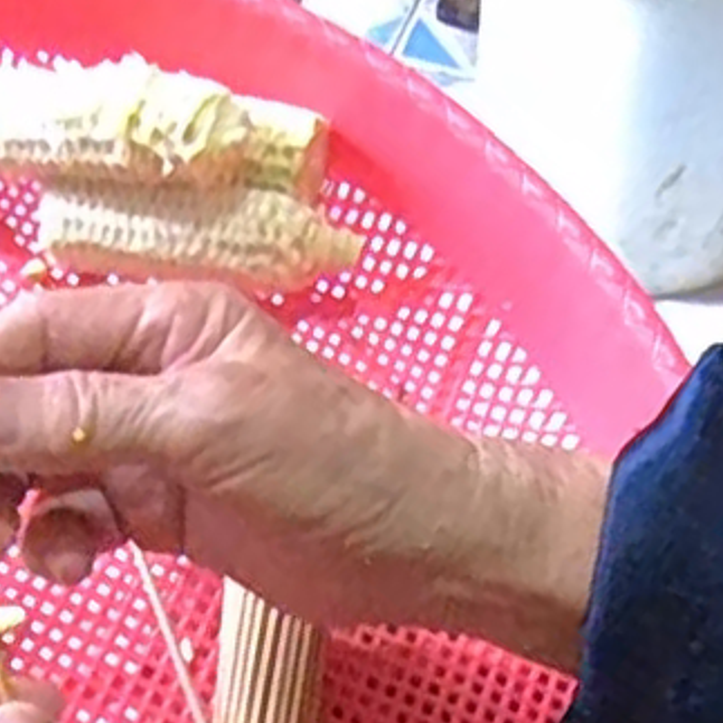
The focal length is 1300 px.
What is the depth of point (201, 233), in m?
0.42
